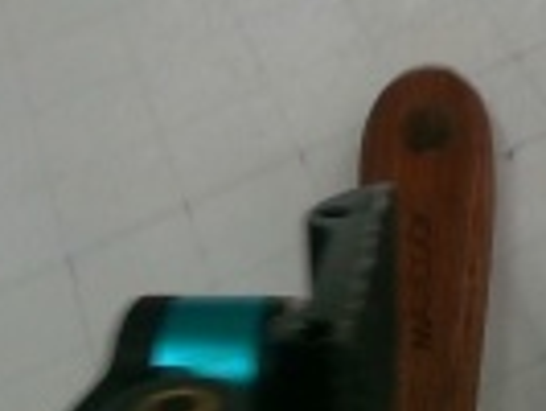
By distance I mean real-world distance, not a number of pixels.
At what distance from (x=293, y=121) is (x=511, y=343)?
0.07m

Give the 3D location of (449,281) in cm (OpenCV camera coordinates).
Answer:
(2.7, 1.2, 13.5)

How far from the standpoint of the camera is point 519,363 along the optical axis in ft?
0.46

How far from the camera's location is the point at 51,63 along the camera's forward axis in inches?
8.20

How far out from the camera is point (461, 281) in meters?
0.14

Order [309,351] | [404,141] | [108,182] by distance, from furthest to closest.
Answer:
[108,182] > [404,141] > [309,351]

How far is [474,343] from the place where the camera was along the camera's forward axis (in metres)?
0.14

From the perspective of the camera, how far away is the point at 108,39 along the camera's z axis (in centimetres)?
20.8

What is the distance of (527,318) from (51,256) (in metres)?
0.09

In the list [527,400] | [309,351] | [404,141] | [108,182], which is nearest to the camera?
[309,351]

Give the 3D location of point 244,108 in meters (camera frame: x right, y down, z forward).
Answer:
(-0.005, -0.019, 0.186)

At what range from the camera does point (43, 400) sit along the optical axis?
164 millimetres

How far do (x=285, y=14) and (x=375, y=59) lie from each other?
0.084 feet

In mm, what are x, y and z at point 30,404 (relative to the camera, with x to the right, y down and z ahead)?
(-41, 35, 164)

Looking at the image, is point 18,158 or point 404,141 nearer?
point 404,141

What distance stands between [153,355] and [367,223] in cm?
2.5

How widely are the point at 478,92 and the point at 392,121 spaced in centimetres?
2.1

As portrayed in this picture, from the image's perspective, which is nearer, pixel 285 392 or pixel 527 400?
pixel 285 392

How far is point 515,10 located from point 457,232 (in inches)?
2.45

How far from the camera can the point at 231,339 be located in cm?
7.8

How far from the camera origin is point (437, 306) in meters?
0.13

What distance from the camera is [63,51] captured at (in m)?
0.21
